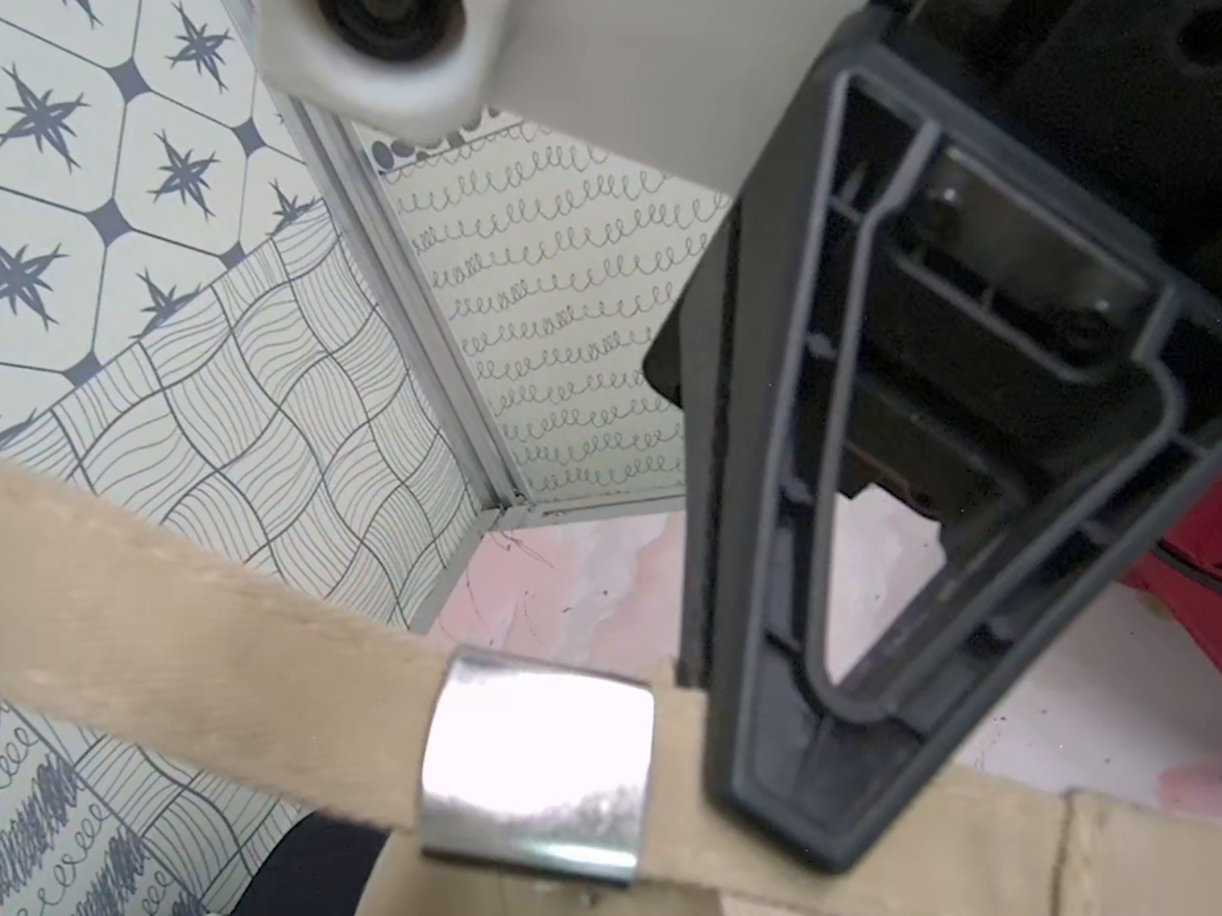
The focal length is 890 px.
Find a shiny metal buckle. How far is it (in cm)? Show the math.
Location: (533, 771)
Edges: (426, 749), (648, 788)
Apparent size = √((648 - 426)² + (788 - 749)²) = 225 px
Physical size ≈ 2.1 cm
Depth = focal length × physical size / apparent size = 890 × 2.1 / 225 = 8.3 cm
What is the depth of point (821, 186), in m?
0.097
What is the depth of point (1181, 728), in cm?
38.3
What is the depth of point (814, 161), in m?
0.099
